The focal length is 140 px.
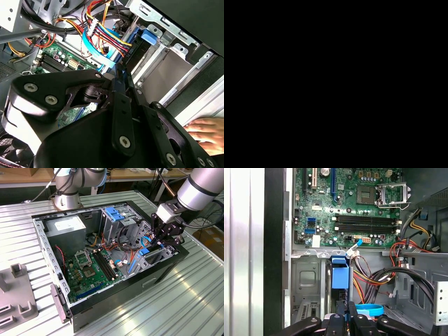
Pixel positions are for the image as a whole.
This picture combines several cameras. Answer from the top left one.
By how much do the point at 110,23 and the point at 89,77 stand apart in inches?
8.78

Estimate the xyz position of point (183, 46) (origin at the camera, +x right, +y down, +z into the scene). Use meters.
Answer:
(0.077, -0.039, 0.148)

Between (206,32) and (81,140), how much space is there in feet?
0.459

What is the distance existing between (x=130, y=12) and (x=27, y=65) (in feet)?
0.923

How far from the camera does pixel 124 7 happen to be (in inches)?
8.86

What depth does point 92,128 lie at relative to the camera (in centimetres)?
7.3

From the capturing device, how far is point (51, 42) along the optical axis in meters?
0.294

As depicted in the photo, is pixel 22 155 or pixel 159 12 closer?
pixel 159 12

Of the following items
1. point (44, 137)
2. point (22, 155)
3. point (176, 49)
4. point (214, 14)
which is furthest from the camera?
point (22, 155)

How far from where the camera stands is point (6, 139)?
318 millimetres

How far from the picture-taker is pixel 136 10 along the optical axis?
0.130 metres

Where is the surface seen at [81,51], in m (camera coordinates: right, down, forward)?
(-0.069, -0.075, 0.319)

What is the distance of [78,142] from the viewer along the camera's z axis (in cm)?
6.2

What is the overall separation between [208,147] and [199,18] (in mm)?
346

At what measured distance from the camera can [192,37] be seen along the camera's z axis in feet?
0.439

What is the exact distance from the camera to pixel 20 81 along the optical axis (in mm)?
70

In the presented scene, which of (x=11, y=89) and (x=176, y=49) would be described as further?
(x=176, y=49)
